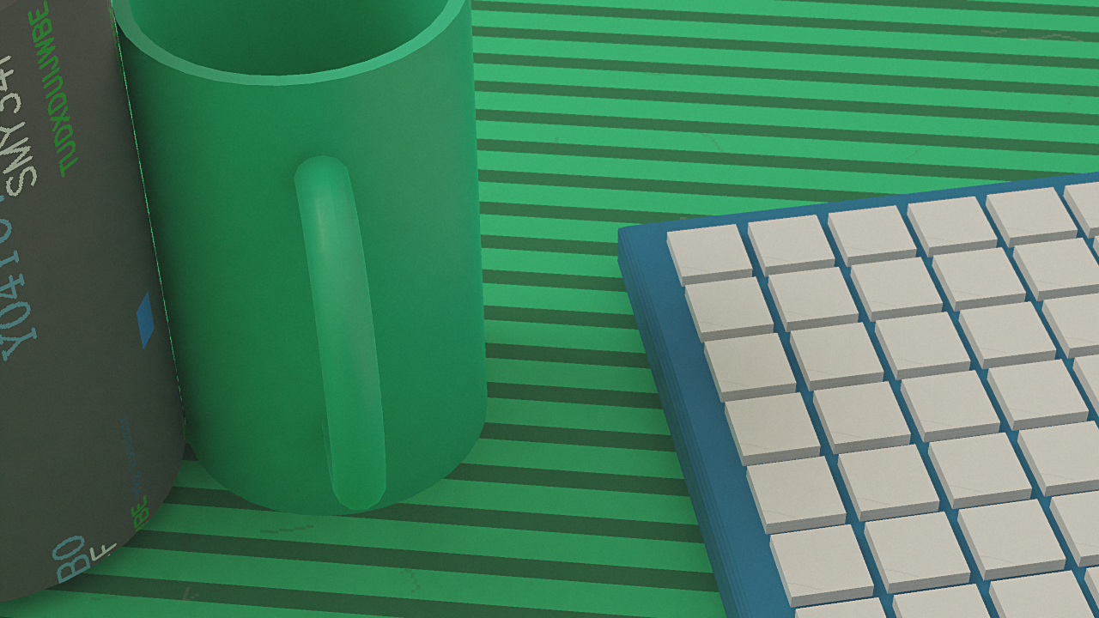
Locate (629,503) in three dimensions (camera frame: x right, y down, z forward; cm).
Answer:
(1.7, 4.1, 43.1)

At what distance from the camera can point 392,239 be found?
0.387m

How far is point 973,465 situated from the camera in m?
0.414

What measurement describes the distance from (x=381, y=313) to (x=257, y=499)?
0.059 metres

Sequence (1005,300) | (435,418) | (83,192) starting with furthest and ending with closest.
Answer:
(1005,300), (435,418), (83,192)

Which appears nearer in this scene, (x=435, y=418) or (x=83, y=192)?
(x=83, y=192)

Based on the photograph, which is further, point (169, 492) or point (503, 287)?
point (503, 287)

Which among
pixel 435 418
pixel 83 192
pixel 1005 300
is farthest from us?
pixel 1005 300

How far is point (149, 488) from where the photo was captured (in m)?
0.417

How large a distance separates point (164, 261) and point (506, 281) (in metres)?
0.104

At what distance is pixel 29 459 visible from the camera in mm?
385

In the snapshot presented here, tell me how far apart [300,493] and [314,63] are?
0.089m

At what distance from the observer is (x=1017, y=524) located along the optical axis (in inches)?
15.83

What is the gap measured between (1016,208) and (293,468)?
178 millimetres

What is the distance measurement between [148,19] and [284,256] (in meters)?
0.055

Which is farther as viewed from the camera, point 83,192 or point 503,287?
point 503,287

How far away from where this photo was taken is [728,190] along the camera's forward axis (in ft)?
1.675

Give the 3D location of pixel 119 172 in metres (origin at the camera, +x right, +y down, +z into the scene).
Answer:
(-0.078, -0.025, 0.377)

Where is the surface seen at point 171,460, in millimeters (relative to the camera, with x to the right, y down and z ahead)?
(-78, 31, 425)

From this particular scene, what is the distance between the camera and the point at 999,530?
401 mm

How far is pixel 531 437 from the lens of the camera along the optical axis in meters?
0.446

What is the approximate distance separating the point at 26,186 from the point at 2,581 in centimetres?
9.0

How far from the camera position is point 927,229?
471mm
